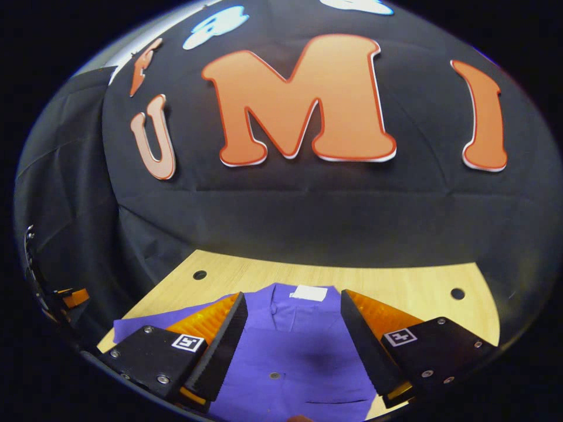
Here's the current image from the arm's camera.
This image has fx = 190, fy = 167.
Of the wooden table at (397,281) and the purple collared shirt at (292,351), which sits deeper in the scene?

wooden table

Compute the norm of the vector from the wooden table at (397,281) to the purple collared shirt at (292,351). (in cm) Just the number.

36.9

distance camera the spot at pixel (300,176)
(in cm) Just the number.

38.8

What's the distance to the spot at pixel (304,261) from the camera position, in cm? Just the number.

57.8

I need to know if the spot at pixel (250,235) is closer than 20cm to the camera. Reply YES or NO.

NO.

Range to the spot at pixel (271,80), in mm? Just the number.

267

